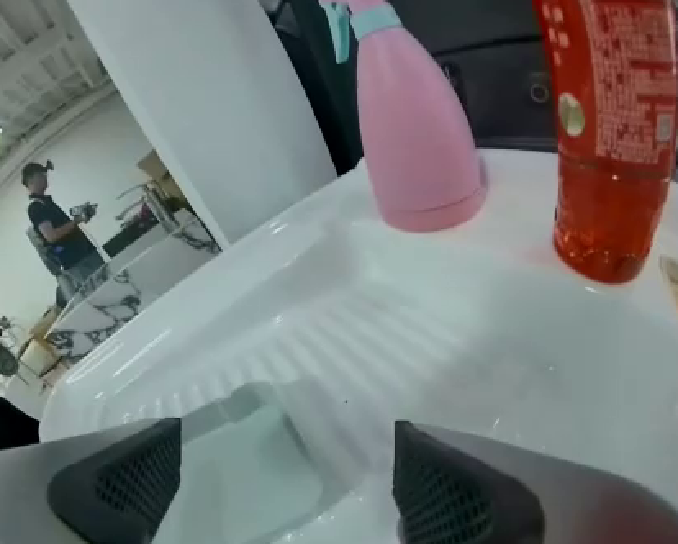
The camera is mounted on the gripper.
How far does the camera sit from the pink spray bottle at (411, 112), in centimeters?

14.7 cm from the camera.

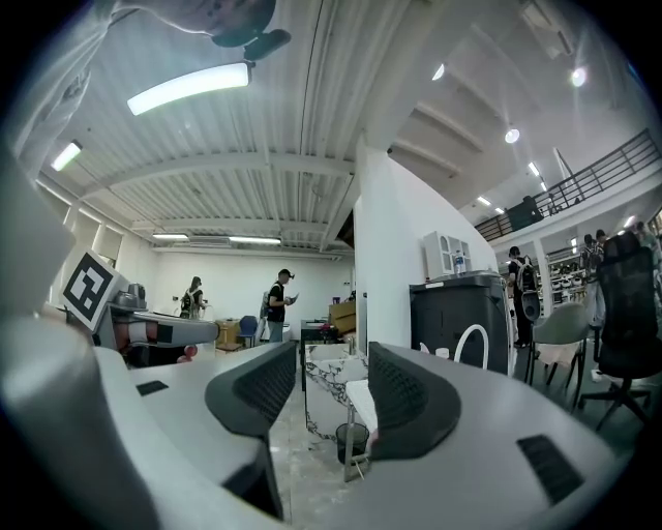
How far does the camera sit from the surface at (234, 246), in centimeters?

408.1 cm from the camera.

